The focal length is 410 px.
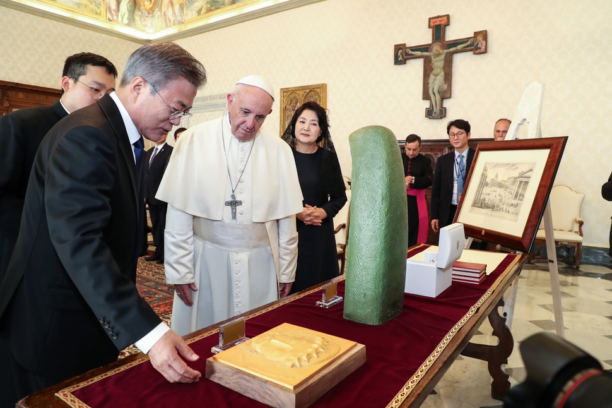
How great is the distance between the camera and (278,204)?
2.58 m

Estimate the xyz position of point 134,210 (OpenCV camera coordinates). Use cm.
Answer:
(-60, 2, 145)

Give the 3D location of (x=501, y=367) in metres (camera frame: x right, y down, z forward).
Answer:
(1.33, 1.12, 2.83)

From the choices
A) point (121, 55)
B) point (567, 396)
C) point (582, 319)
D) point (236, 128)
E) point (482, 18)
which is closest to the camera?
point (567, 396)

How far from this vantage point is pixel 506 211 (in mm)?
2941

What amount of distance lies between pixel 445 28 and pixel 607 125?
3326 millimetres

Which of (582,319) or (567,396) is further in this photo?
(582,319)

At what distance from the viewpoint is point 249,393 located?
1.02 metres

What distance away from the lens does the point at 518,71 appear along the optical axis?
292 inches

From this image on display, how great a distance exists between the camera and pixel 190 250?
2.31 metres

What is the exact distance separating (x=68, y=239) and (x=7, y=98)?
11536mm

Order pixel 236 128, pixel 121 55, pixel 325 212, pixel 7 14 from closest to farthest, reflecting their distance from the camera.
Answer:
pixel 236 128 < pixel 325 212 < pixel 7 14 < pixel 121 55

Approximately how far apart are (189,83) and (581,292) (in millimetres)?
5792

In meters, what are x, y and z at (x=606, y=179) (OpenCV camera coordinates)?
(5.02, -0.41, 6.92)

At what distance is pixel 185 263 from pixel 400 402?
157cm

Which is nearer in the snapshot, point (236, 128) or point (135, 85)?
point (135, 85)

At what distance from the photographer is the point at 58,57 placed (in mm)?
11062

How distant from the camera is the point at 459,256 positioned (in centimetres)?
202

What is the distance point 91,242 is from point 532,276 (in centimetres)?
650

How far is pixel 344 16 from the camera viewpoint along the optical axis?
9.35 metres

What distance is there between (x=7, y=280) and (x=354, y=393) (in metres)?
1.23

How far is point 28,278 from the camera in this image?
54.0 inches

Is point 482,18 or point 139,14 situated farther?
point 139,14
